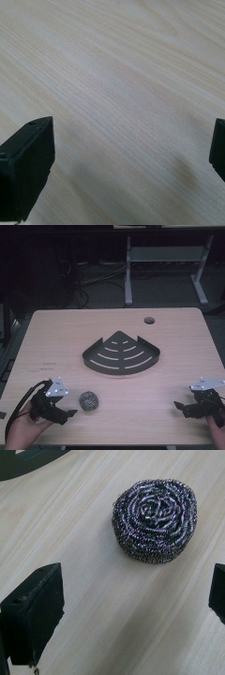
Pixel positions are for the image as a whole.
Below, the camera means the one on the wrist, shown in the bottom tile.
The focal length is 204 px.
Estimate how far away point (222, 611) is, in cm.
8.9
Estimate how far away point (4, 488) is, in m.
0.196
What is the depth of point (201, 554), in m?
0.161
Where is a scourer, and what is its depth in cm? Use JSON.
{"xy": [155, 520], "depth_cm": 12.7}
